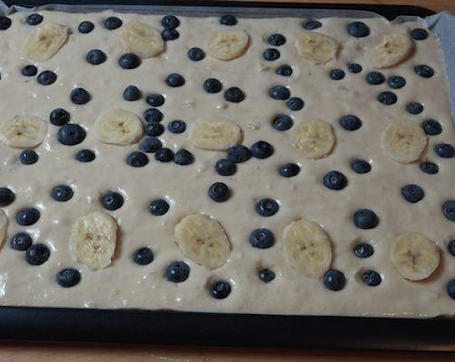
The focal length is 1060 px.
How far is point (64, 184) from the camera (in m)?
0.649
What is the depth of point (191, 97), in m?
0.697
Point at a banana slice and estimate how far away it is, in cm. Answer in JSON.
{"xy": [307, 248], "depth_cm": 62.3}
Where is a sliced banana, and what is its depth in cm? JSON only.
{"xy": [202, 240], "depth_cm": 62.3}
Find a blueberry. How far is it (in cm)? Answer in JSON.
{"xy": [71, 134], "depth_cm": 67.0}
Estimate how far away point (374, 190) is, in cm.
65.1
